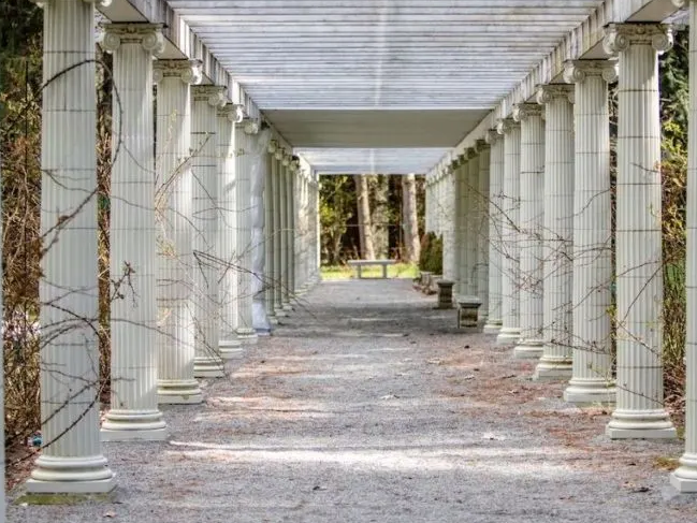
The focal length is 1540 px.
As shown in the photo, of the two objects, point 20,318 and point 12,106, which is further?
point 12,106

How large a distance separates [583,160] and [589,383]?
9.04 feet

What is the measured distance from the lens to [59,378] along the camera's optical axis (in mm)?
11995

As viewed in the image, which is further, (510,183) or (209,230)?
(510,183)

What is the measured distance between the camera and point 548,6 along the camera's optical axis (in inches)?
675

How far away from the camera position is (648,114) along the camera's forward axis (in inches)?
614

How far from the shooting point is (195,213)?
2058 cm

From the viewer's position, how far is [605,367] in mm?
18780

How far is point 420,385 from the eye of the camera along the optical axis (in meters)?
21.3

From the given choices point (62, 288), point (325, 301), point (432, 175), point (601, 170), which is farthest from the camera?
point (432, 175)

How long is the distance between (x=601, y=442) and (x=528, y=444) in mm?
730

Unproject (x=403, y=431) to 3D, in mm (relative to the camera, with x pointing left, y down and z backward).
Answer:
(-589, 1821, -16567)

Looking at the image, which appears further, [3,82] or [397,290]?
[397,290]

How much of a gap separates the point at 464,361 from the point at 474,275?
10.8 m

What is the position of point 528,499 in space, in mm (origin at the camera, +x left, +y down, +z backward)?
(-1435, 1896, -12251)

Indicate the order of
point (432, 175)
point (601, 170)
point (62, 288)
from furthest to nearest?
point (432, 175) → point (601, 170) → point (62, 288)

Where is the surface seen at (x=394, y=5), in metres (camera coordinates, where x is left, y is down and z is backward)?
(-0.51, -2.82, -16.97)

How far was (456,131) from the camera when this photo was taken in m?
36.3

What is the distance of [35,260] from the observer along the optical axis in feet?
41.8

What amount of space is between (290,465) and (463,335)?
16693 mm

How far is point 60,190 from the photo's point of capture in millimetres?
12051

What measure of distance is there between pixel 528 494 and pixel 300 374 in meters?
10.5

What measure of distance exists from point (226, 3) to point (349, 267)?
54.1 meters
